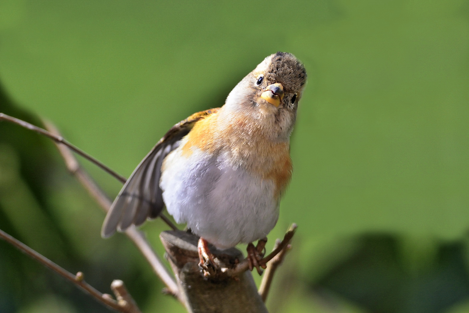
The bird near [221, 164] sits 0.310m from the camera.
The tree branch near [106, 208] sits 0.358m from the camera.
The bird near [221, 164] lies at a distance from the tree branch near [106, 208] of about 0.085m.
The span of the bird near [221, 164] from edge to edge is 0.068m.
